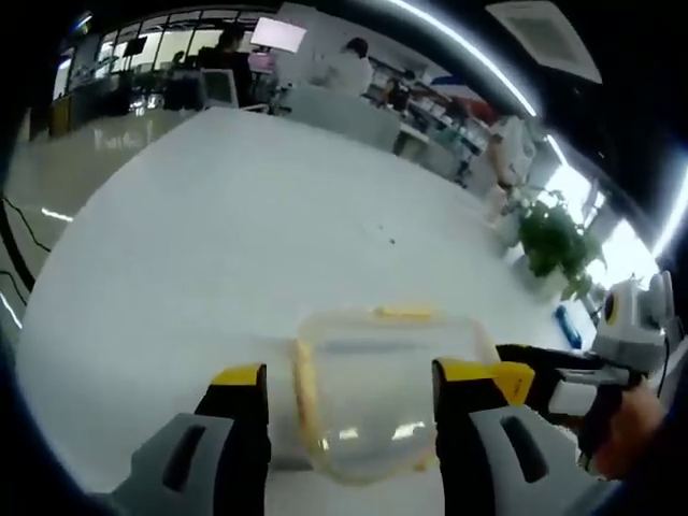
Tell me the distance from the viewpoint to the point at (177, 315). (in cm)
15.1 cm
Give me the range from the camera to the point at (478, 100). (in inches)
147.1 in
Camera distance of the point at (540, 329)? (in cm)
39.7 cm
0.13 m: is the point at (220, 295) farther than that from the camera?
yes
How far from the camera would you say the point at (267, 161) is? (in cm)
39.7 cm
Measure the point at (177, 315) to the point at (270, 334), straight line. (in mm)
87 mm
